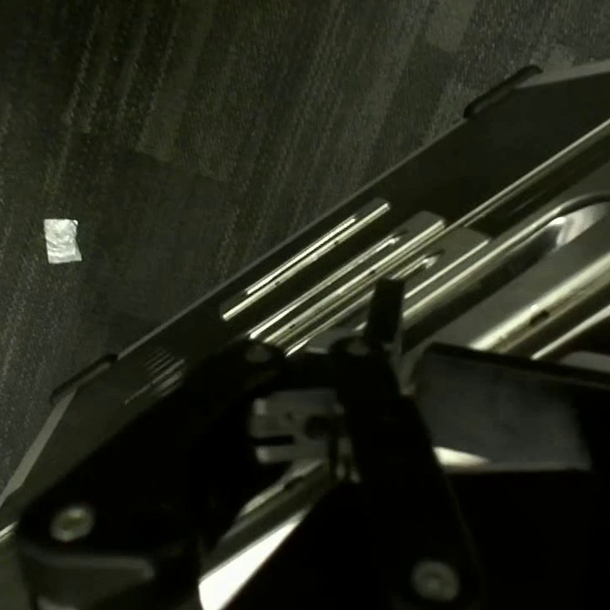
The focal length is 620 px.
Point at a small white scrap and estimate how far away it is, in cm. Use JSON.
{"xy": [62, 241], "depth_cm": 102.0}
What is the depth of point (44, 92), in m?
0.974
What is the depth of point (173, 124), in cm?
100.1
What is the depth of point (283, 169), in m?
1.027
